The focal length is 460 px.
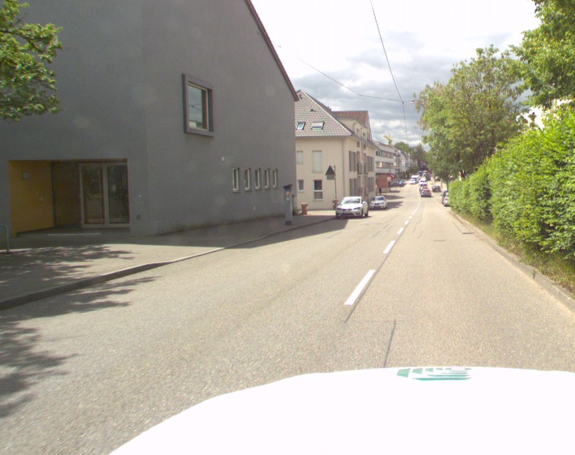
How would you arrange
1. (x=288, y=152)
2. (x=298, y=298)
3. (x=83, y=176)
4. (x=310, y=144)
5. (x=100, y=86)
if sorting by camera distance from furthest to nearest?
(x=310, y=144) > (x=288, y=152) > (x=83, y=176) > (x=100, y=86) > (x=298, y=298)

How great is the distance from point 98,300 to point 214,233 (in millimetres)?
11498

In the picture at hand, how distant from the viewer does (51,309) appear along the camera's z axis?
8.23 metres

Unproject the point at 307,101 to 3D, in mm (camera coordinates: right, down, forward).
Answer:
(2384, -13914, 52486)

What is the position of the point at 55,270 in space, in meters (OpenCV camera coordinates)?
(-4.49, 0.82, 11.54)

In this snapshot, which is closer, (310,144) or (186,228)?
(186,228)

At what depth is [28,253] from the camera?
1556 cm

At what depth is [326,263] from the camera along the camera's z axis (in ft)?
35.3

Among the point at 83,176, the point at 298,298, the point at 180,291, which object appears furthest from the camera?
the point at 83,176

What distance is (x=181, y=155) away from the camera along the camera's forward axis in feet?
68.9

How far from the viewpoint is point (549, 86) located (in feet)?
40.2

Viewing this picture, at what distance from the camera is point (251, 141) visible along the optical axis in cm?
2812

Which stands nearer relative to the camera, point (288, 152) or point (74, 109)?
point (74, 109)

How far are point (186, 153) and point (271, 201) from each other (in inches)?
415

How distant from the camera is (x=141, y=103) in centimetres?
1855

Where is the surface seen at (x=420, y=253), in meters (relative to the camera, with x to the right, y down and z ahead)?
(3.44, 0.69, 11.67)

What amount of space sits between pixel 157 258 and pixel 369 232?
27.2 ft

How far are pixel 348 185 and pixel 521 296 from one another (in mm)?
41775

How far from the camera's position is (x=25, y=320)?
24.5ft

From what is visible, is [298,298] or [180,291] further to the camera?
[180,291]

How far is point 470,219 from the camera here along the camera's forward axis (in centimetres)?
2026

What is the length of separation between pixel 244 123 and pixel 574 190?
2296cm

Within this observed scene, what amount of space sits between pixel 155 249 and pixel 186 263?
297cm
